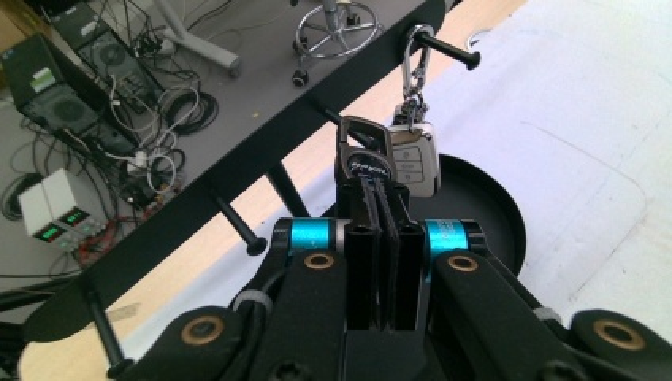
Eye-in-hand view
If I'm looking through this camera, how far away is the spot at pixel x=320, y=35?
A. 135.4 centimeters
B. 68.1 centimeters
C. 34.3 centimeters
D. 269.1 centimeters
A.
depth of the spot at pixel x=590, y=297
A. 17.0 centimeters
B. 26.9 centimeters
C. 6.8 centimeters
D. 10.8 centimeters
B.
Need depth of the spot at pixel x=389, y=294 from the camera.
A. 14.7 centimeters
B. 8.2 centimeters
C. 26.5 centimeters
B.
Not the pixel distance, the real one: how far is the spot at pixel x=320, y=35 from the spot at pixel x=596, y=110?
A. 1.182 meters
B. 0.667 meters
A.
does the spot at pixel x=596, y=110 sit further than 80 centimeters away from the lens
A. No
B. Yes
A.
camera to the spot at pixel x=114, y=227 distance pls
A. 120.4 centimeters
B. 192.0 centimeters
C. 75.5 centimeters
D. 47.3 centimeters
A.
